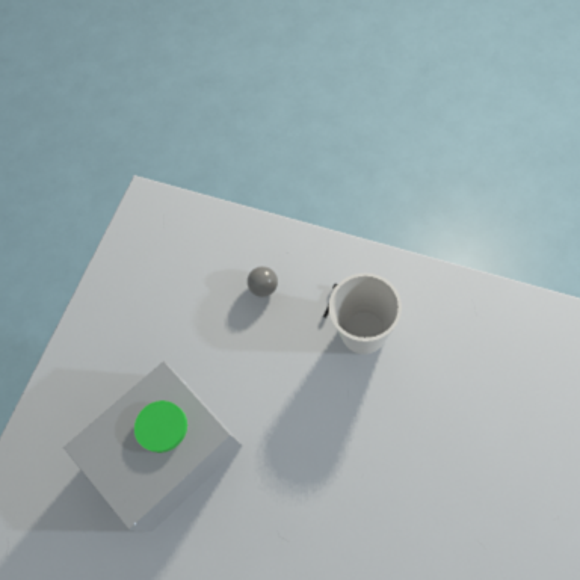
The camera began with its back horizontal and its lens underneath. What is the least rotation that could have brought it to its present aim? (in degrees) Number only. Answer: 23
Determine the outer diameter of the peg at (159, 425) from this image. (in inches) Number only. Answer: 1.7
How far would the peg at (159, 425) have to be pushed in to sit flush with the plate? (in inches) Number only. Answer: 0.4
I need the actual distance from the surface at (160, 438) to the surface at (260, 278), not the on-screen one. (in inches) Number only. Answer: 7.3
